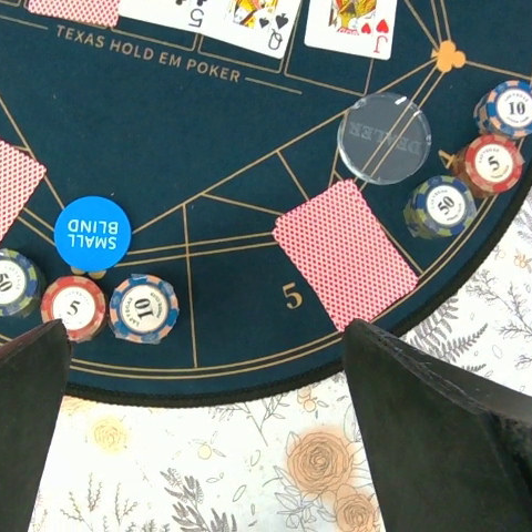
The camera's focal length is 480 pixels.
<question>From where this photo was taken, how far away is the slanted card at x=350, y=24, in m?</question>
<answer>0.343 meters</answer>
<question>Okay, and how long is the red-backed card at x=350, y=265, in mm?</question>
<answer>89 millimeters</answer>
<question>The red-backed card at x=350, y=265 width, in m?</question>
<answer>0.064 meters</answer>
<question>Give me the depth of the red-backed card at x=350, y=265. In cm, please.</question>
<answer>32.6 centimeters</answer>
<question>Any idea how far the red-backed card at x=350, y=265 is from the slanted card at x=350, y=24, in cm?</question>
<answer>17.4 centimeters</answer>
